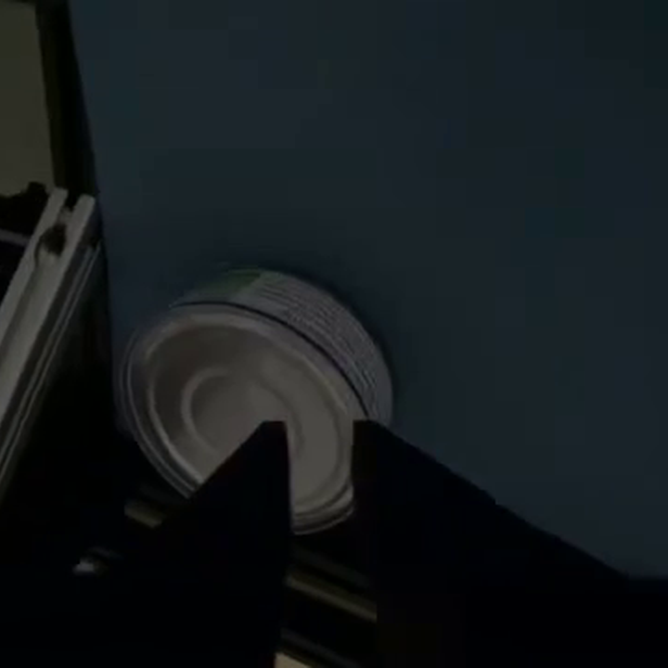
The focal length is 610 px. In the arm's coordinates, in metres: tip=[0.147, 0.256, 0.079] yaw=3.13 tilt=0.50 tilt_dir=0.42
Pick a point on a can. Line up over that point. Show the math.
Can: at (255, 353)
Where the gripper would land: (421, 278)
Gap right in the image ≈ -0.036 m
Gap up in the image ≈ -0.017 m
Image right, in the arm's axes = (cos(yaw), sin(yaw)) = (cos(3.13), sin(3.13)) = (-1.000, 0.012)
Image up, in the arm's axes = (-sin(yaw), cos(yaw)) = (-0.012, -1.000)
Move = gap right · image right + gap up · image up = -0.036 · (-1.000, 0.012) + (-0.017) · (-0.012, -1.000) = (0.036, 0.017) m
Goal = tip + move = (0.147, 0.256) + (0.036, 0.017) = (0.183, 0.273) m
Length of the move = √(0.036² + 0.017²) = 0.040 m
Lined up to begin with (within 0.02 m)? 0.040 ≥ 0.02, so no
